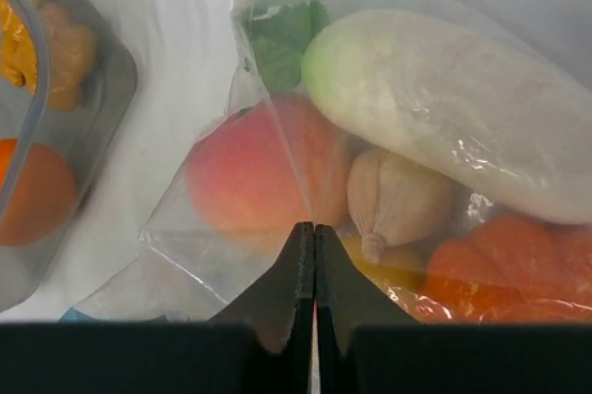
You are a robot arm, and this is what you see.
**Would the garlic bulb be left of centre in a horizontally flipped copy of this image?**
yes

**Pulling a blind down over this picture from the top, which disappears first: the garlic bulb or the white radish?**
the white radish

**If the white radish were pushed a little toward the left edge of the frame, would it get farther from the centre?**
no

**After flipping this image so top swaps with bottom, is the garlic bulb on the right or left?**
right

